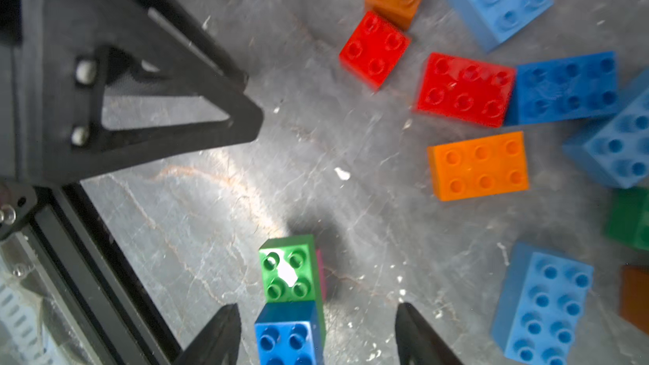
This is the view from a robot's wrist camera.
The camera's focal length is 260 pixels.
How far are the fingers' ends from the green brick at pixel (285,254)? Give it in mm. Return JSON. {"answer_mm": 63}
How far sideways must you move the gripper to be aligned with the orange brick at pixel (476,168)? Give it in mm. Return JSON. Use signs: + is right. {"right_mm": 94}
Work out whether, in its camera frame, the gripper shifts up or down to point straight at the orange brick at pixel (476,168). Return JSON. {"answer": "up"}
